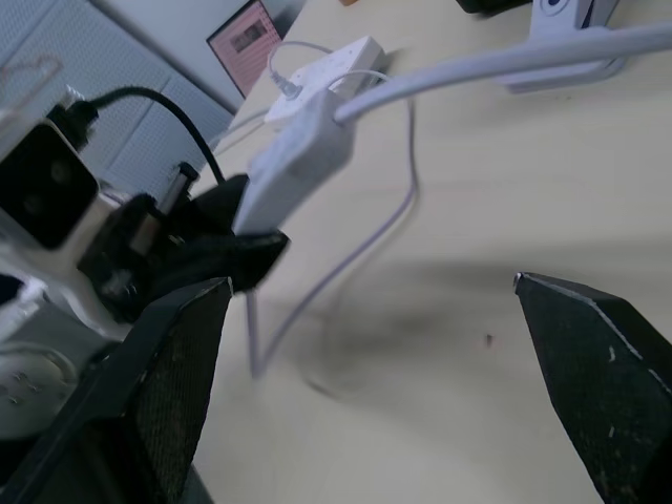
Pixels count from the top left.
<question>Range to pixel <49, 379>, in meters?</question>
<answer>0.227</answer>
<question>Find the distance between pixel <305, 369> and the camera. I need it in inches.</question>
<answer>10.8</answer>
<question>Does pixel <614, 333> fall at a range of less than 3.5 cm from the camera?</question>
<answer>No.</answer>
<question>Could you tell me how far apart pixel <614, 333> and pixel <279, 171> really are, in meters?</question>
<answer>0.091</answer>
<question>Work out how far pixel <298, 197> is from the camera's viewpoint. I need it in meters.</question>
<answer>0.130</answer>
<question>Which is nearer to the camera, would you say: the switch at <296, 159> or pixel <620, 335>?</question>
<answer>pixel <620, 335></answer>
